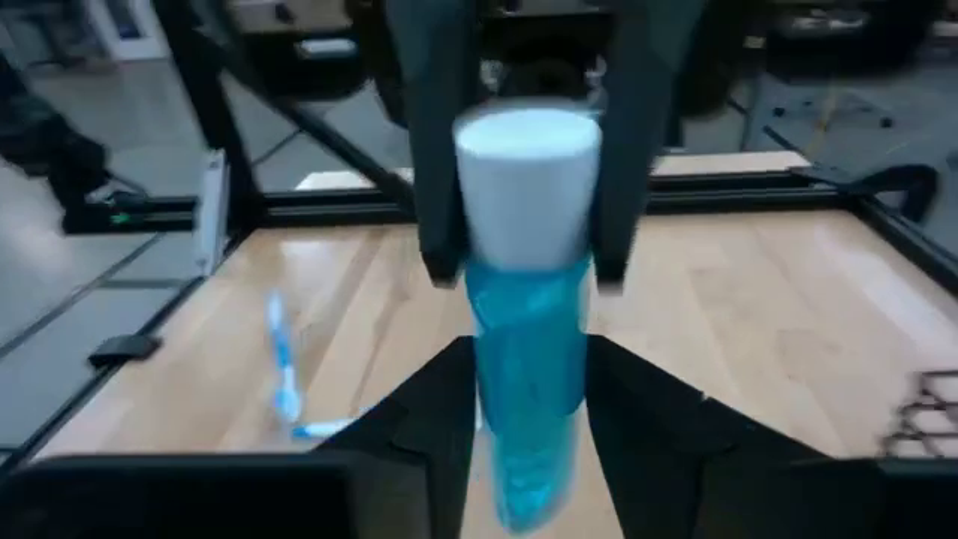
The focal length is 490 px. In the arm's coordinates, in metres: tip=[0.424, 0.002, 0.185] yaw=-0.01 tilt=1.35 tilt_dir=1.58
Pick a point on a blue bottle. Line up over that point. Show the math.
Blue bottle: pixel (527, 301)
Spot straight below the gripper: below the image
Offset right in the image ≈ -0.001 m
Offset up in the image ≈ -0.015 m (measured parallel to the ground, though from here the point appears above the landing spot)
Image right, in the arm's axes = (cos(yaw), sin(yaw)) = (cos(-0.01), sin(-0.01)) = (1.000, -0.010)
Image up, in the arm's axes = (-sin(yaw), cos(yaw)) = (0.010, 1.000)
Move = offset right × image right + offset up × image up = -0.001 × (1.000, -0.010) + (-0.015) × (0.010, 1.000) = (-0.001, -0.015) m
Goal = tip + move = (0.424, 0.002) + (-0.001, -0.015) = (0.423, -0.013) m
Distance to move = √((-0.001)² + (-0.015)²) = 0.015 m
Already lined up (within 0.02 m)? 0.015 < 0.02, so yes
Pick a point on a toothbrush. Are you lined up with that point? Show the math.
Toothbrush: pixel (288, 402)
Spot straight below the gripper: below the image
Offset right in the image ≈ -0.154 m
Offset up in the image ≈ 0.142 m
Image right, in the arm's axes = (cos(yaw), sin(yaw)) = (cos(-0.01), sin(-0.01)) = (1.000, -0.010)
Image up, in the arm's axes = (-sin(yaw), cos(yaw)) = (0.010, 1.000)
Move = offset right × image right + offset up × image up = -0.154 × (1.000, -0.010) + 0.142 × (0.010, 1.000) = (-0.153, 0.144) m
Goal = tip + move = (0.424, 0.002) + (-0.153, 0.144) = (0.271, 0.146) m
Distance to move = √((-0.153)² + 0.144²) = 0.210 m
Lined up (within 0.02 m)? 0.210 ≥ 0.02, so no
